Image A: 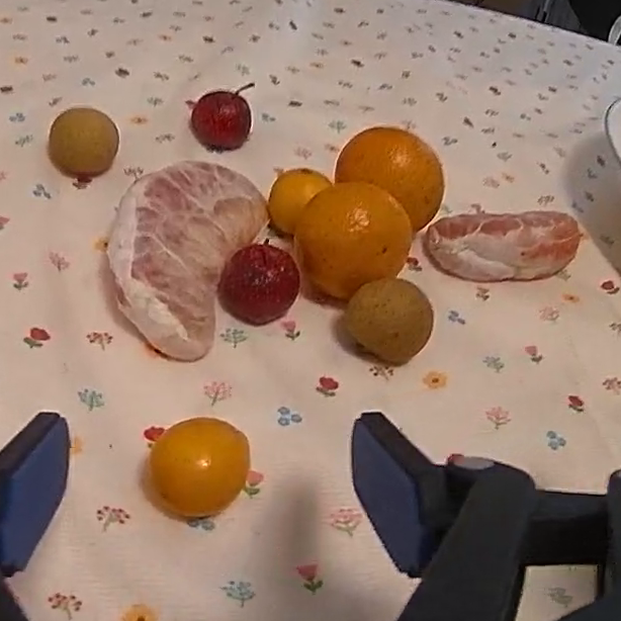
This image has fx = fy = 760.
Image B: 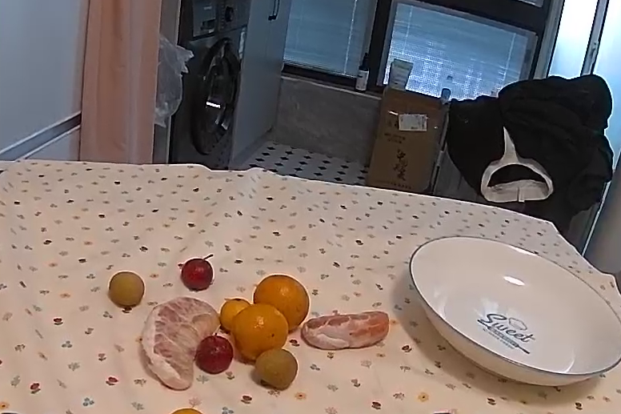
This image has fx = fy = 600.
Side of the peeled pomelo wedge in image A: left.
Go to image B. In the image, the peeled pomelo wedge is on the left.
